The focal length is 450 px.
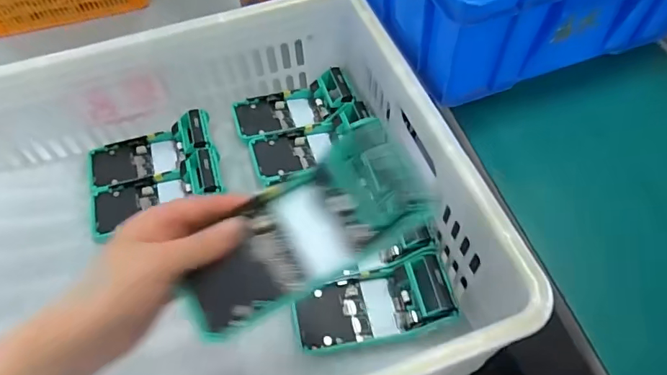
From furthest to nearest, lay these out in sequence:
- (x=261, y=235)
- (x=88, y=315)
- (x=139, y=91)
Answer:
(x=139, y=91), (x=261, y=235), (x=88, y=315)

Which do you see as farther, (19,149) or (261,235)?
(19,149)

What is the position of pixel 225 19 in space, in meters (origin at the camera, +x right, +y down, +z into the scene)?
(-0.132, -0.203, 0.546)

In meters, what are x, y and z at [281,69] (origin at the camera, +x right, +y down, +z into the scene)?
(-0.073, -0.165, 0.630)

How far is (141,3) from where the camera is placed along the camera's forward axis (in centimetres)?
198.9

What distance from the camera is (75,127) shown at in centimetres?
60.7

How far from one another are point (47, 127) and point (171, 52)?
202 millimetres

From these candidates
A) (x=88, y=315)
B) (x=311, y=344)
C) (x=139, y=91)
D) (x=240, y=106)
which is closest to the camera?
(x=88, y=315)

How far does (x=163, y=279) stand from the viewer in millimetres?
286

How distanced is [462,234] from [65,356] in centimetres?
34.4

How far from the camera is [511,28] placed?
46.3 cm

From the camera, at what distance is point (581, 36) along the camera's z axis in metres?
0.529

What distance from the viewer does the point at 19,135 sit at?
1.951 ft

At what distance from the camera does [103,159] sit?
2.080ft

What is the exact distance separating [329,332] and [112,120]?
1.337 ft

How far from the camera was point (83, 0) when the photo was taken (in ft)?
6.306

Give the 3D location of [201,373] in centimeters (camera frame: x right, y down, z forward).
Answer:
(-14.6, 20.4, 49.6)

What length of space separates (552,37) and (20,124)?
2.171 feet

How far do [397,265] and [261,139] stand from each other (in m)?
0.256

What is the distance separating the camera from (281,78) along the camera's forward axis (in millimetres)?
644

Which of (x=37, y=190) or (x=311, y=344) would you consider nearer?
(x=311, y=344)

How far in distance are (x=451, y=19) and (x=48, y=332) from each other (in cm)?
41.8

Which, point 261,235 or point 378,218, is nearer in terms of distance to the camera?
point 378,218
